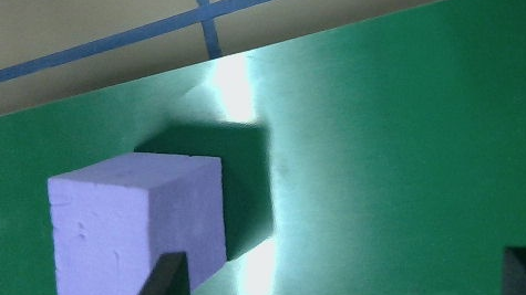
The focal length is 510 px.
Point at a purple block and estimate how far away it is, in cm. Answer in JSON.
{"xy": [130, 209], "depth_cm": 22.5}
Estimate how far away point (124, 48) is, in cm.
37.3
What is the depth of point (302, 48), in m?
0.25
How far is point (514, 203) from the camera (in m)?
0.22
